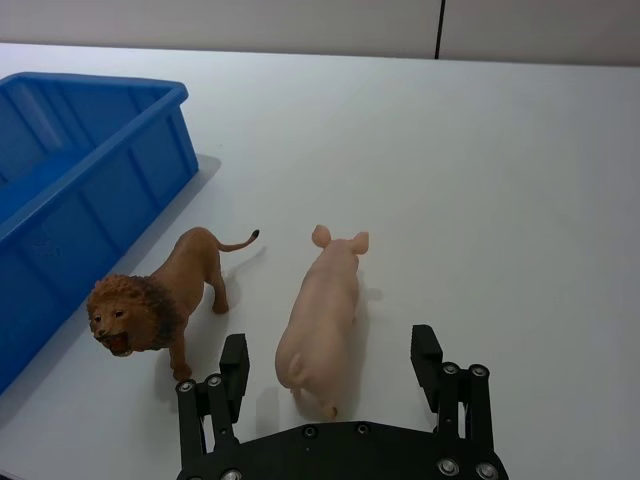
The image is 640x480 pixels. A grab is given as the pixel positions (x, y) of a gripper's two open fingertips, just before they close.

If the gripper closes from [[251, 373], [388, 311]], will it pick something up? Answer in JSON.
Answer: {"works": true}

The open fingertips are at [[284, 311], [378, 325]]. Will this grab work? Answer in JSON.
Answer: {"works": true}

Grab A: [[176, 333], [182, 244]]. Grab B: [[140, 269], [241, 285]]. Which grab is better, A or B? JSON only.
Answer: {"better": "B", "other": "slips"}

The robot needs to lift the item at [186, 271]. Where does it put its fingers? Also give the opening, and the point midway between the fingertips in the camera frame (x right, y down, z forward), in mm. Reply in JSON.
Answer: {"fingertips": [[111, 373], [218, 230]], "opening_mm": 90, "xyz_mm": [-72, 26, 194]}

